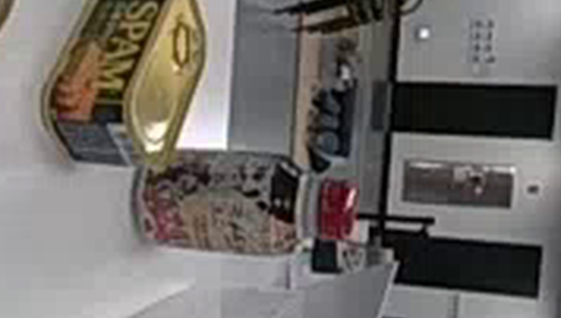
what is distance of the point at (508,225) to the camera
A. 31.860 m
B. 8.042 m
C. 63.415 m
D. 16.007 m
B. 8.042 m
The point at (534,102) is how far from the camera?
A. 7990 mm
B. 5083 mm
A. 7990 mm
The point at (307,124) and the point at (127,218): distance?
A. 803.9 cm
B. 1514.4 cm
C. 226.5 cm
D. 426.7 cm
D. 426.7 cm
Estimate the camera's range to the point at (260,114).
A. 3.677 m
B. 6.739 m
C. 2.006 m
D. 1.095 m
A. 3.677 m
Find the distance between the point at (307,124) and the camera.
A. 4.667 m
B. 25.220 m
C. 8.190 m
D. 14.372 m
A. 4.667 m
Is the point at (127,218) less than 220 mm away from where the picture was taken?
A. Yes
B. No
B. No
